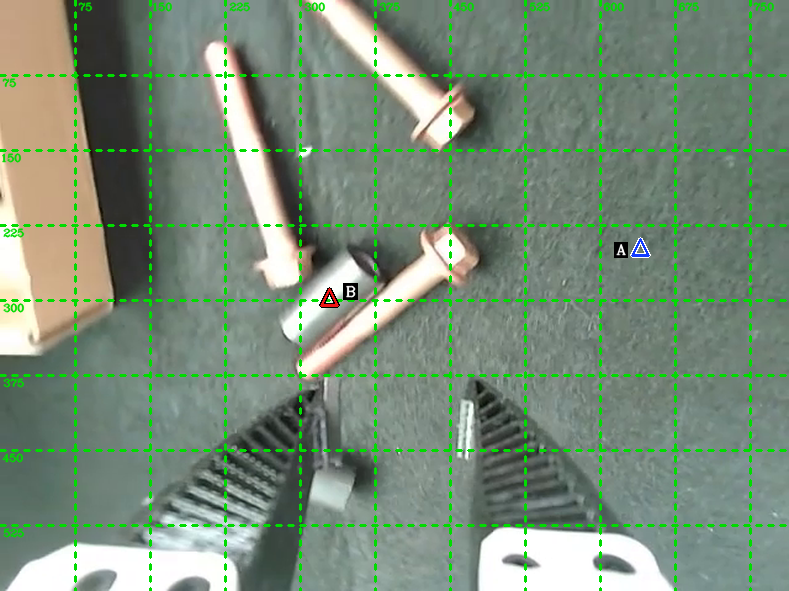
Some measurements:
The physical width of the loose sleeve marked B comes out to 0.7 inches.
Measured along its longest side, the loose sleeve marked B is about 1.5 inches.
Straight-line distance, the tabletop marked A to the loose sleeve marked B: 3.7 inches.
